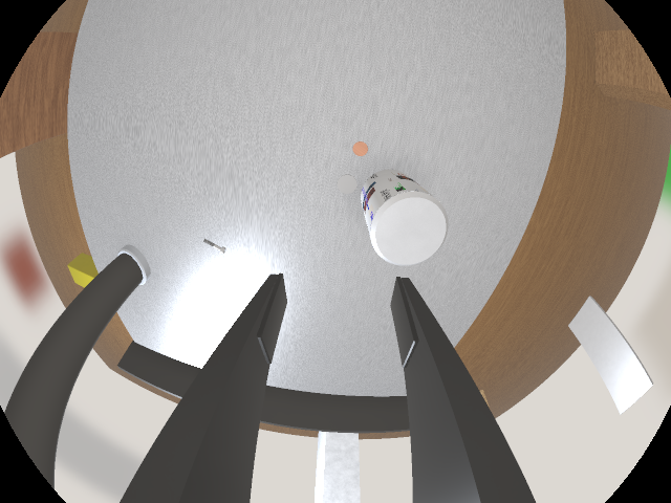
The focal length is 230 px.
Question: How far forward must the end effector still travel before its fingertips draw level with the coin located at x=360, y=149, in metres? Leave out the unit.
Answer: 0.203

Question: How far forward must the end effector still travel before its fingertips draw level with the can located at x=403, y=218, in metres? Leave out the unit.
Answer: 0.095

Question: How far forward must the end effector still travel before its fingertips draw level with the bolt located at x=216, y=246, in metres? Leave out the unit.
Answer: 0.193

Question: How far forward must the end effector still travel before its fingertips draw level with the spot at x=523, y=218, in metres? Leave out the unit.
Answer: 0.208

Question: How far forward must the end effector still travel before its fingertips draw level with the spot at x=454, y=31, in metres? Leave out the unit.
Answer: 0.209

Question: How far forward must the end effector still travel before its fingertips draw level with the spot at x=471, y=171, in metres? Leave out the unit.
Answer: 0.207

